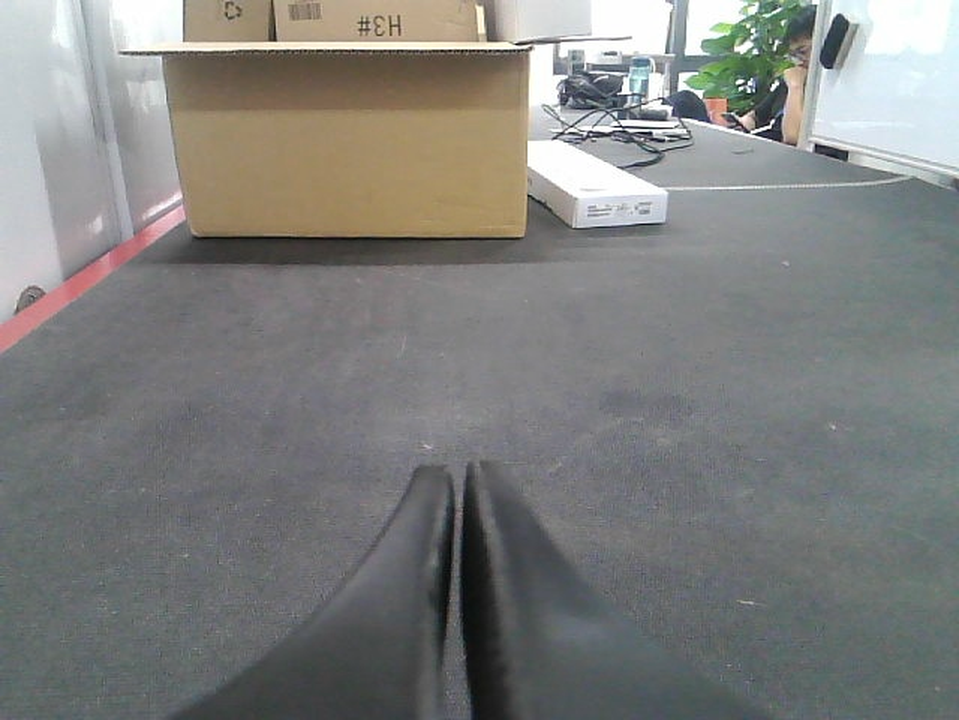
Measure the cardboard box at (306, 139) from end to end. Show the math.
Actual size ≈ 44.3 cm
Opposite edges: (174, 139), (525, 139)
Size in pixels = 525 − 174 = 351 px
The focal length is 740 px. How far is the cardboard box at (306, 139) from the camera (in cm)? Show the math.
Depth = focal length × actual size / size in pixels = 740 × 44.3 / 351 = 93.4 cm
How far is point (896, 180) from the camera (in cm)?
134.8
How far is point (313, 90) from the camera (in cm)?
91.3
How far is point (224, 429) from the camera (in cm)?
51.1
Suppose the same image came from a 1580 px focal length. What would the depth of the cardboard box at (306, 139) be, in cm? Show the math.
Depth = focal length × actual size / size in pixels = 1580 × 44.3 / 351 = 199.4 cm
